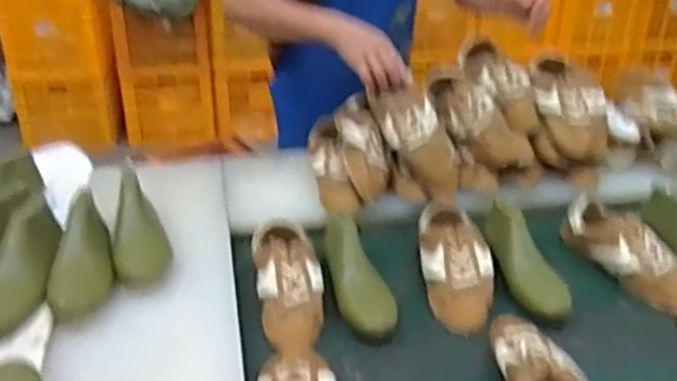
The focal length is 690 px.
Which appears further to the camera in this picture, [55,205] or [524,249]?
[55,205]

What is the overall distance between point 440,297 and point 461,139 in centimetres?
38.6

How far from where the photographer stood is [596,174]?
1.252 meters

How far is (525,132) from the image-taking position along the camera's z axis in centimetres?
124.9

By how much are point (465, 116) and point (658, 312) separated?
1.533ft

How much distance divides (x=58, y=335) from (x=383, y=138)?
2.089ft

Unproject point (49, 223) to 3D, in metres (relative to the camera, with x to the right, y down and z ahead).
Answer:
(-0.422, 0.048, 1.007)

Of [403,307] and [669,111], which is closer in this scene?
[403,307]

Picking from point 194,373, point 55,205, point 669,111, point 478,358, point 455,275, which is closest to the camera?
point 194,373

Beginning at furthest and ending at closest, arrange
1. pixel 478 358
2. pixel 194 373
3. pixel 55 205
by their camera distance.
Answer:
pixel 55 205, pixel 478 358, pixel 194 373

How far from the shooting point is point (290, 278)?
99.5cm

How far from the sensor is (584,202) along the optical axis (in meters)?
1.176

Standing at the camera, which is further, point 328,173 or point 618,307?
point 328,173

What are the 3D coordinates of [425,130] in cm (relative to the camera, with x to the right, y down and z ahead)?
(15.3, -10.7, 121.6)

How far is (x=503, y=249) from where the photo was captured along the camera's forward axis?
1.081 m

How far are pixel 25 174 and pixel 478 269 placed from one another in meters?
0.793

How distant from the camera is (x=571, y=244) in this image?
116.9 cm

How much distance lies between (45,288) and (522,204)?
846mm

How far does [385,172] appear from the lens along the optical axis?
121.4 cm

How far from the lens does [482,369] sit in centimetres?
91.7

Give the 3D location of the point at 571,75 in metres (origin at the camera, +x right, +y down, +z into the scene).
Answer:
(0.447, -0.221, 1.322)

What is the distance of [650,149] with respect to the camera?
1348 mm

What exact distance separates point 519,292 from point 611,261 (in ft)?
0.582
